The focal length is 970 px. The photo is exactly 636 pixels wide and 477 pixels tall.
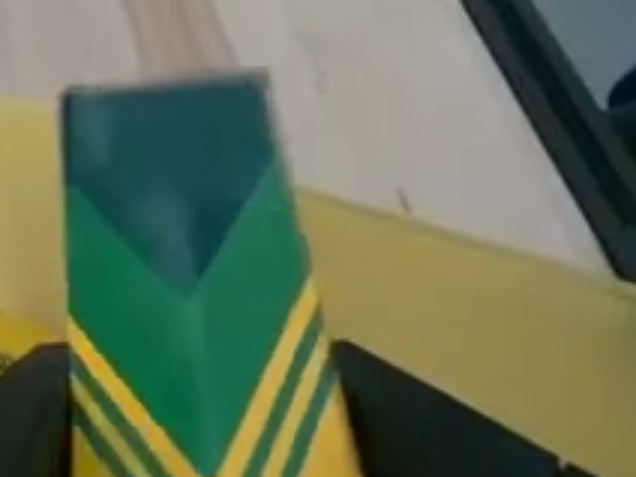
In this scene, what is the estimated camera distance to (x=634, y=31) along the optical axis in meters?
1.585

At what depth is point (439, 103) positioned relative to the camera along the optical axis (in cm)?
27.3

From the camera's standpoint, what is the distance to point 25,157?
0.169m

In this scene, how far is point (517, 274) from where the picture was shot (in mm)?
172

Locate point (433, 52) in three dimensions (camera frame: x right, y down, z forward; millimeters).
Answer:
(31, -52, 283)

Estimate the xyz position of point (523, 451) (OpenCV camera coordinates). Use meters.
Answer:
(0.016, 0.017, 0.083)

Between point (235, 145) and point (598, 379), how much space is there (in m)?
0.111

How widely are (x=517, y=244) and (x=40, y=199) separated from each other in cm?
12.5

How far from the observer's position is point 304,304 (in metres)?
0.092

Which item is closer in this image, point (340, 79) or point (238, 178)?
point (238, 178)

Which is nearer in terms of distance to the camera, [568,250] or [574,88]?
[568,250]

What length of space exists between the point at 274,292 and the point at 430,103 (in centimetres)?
18.8

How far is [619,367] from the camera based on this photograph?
0.609 feet

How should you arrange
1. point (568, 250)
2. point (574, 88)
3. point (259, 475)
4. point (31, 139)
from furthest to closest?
point (574, 88) → point (568, 250) → point (31, 139) → point (259, 475)

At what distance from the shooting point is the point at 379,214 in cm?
16.9

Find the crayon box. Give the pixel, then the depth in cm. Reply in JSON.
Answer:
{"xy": [187, 394], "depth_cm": 8.4}

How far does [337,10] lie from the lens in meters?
0.286

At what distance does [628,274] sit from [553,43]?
7.5cm
